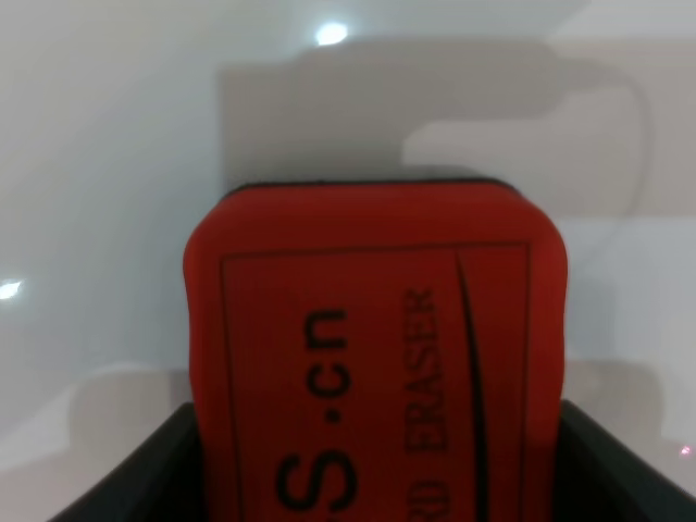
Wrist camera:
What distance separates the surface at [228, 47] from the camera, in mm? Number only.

103

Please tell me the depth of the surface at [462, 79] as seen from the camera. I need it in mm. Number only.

107

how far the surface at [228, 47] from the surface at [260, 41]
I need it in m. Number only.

0.005

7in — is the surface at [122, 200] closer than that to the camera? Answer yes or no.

Yes

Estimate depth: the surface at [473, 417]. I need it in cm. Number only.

9.3

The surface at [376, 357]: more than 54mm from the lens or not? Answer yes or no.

Yes

